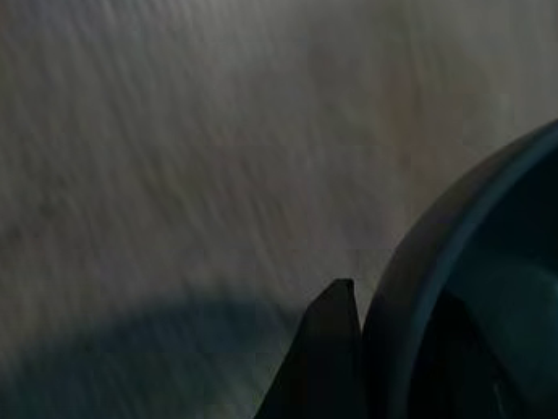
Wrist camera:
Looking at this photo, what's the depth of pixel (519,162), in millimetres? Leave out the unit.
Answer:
80
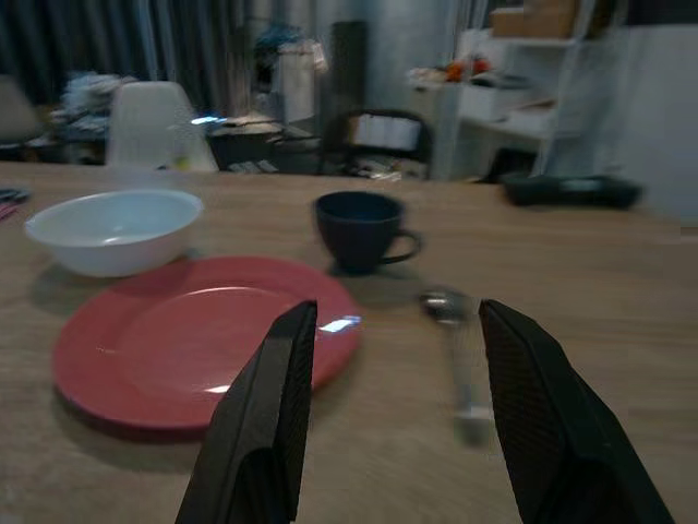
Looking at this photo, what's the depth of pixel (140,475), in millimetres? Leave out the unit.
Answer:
233
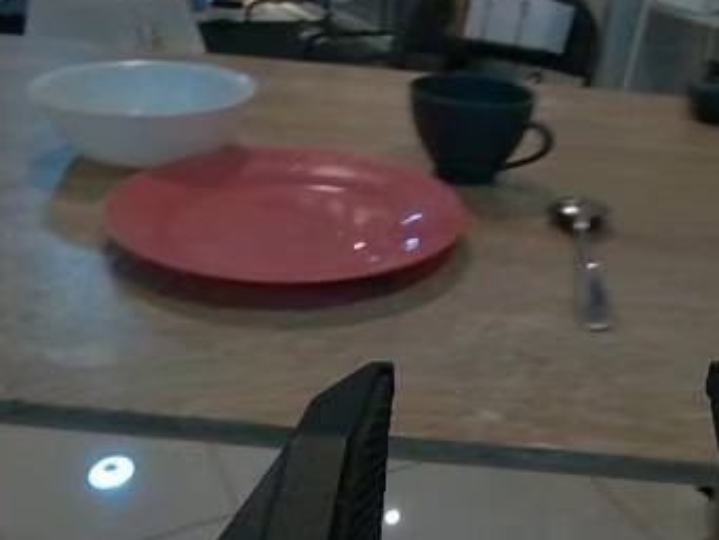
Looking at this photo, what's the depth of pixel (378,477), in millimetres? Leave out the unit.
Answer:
95
